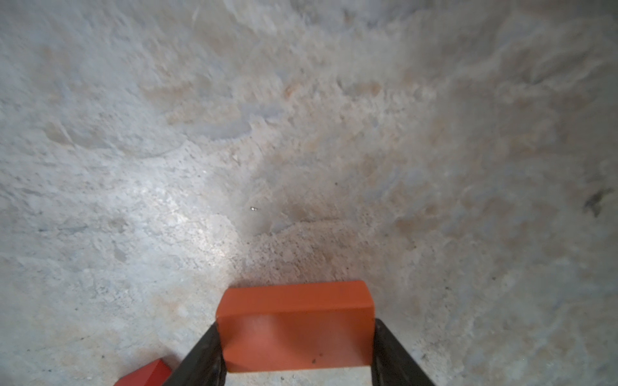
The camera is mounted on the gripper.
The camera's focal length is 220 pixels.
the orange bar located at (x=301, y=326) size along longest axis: 60 millimetres
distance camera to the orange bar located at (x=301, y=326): 82 millimetres
